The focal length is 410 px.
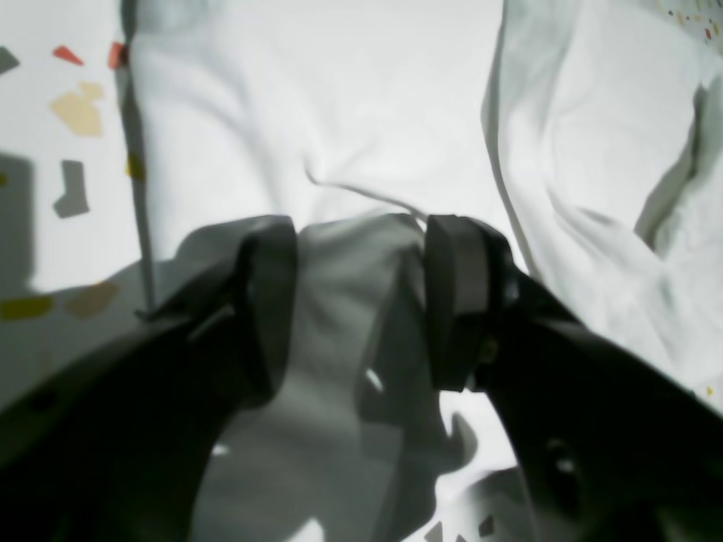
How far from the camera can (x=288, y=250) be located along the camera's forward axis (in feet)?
0.349

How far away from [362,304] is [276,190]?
0.042 m

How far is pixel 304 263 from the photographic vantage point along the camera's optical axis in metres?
0.117

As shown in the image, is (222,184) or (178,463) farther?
(222,184)

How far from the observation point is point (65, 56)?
10.1cm

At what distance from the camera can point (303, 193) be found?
4.91 inches

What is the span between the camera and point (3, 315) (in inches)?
3.55

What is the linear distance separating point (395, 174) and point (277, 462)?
9.6cm

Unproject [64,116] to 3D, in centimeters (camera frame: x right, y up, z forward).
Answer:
(-7.1, 3.7, 10.0)

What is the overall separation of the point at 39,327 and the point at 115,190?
36 mm

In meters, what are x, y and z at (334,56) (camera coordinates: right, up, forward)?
(-0.009, 0.071, 0.137)

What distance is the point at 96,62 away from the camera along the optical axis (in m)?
0.105

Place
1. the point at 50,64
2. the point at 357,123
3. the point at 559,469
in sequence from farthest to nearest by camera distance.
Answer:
the point at 357,123
the point at 50,64
the point at 559,469

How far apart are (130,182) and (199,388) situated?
0.060 m

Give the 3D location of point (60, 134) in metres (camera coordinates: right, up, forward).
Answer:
(-0.072, 0.033, 0.099)

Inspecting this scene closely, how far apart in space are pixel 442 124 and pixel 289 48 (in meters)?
0.061

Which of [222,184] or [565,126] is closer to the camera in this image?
[222,184]

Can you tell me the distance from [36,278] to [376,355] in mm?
84

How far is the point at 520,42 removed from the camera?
179 millimetres

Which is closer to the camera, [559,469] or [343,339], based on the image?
[559,469]

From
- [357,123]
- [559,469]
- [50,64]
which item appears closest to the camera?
[559,469]

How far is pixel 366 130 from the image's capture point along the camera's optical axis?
138 millimetres

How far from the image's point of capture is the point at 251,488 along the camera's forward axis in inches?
4.13
